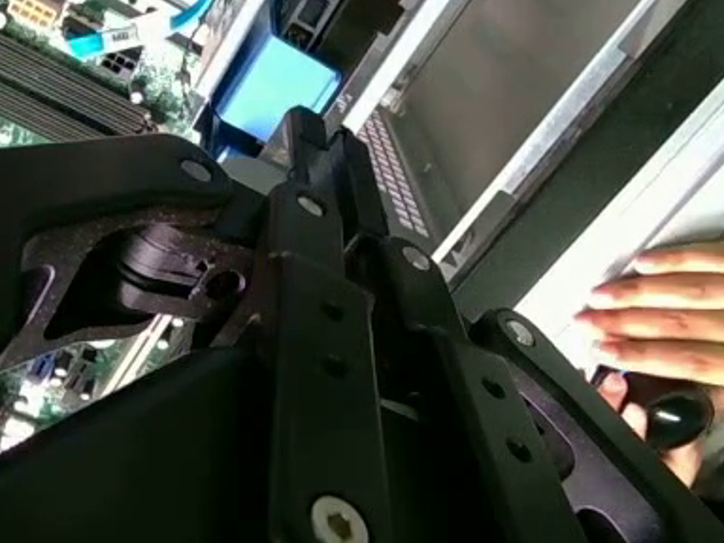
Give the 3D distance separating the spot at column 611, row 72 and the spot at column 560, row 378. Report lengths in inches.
3.9in.
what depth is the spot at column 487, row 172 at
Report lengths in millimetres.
250mm.
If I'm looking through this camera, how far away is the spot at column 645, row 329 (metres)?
0.428m.
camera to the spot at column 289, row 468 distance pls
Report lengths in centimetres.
6.9cm.
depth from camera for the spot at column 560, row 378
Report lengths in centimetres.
12.1cm.
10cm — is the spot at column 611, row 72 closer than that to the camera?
No.
